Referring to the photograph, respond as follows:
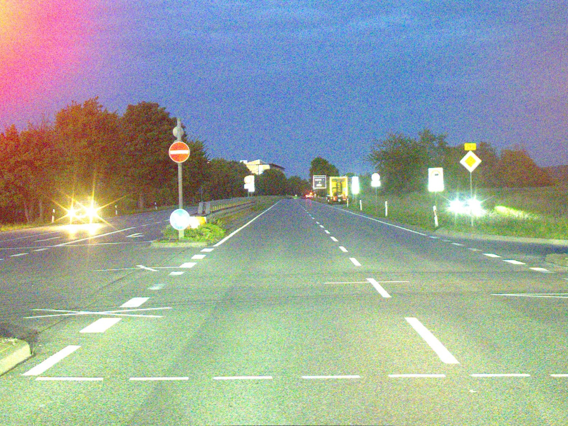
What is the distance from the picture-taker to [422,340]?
12.7 metres

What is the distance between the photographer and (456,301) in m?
17.2

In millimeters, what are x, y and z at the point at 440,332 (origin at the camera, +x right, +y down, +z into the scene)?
(1714, 1306, 13342)

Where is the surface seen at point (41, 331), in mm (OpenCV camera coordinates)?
(-2668, 1293, 13413)

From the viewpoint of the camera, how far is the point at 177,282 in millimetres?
20746

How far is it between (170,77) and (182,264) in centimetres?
1045

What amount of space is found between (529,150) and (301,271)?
23.5 meters

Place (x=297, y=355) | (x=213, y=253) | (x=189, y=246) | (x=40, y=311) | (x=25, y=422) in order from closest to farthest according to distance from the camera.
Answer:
(x=25, y=422)
(x=297, y=355)
(x=40, y=311)
(x=213, y=253)
(x=189, y=246)

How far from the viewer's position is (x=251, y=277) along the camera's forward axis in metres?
22.4

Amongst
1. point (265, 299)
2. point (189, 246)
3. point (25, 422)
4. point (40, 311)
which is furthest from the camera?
point (189, 246)

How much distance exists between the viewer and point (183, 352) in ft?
38.6

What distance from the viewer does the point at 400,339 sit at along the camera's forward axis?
41.6 ft

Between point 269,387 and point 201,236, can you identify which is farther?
point 201,236

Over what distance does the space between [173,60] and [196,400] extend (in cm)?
2661

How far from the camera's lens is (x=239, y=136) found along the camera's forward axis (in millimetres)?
35169

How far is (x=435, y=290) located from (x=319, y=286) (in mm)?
1944

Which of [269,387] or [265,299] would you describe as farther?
[265,299]

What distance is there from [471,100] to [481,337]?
33607 millimetres

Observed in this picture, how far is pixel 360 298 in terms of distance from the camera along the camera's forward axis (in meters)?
17.9

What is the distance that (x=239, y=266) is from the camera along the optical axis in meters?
25.6

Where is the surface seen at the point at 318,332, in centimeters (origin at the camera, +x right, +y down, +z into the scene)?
(39, 130, 1339)

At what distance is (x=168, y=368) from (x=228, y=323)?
3740 millimetres

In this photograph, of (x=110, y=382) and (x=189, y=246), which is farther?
(x=189, y=246)
